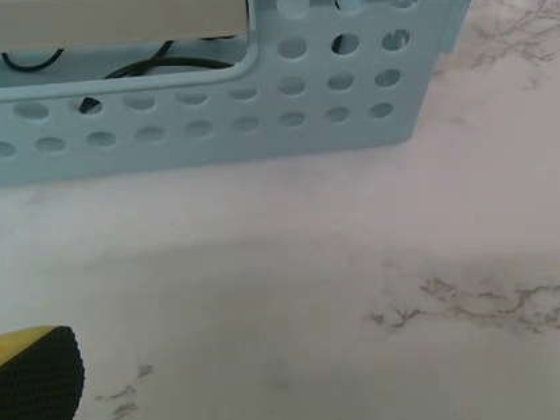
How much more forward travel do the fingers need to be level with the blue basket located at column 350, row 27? About 7.2 centimeters
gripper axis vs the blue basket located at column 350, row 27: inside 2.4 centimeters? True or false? False
